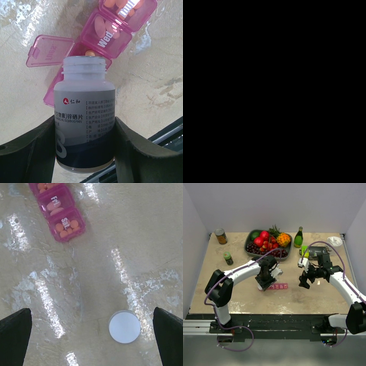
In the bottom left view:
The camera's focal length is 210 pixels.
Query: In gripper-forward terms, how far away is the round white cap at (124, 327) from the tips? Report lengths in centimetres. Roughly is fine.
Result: 4
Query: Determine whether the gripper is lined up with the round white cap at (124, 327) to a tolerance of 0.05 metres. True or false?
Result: false
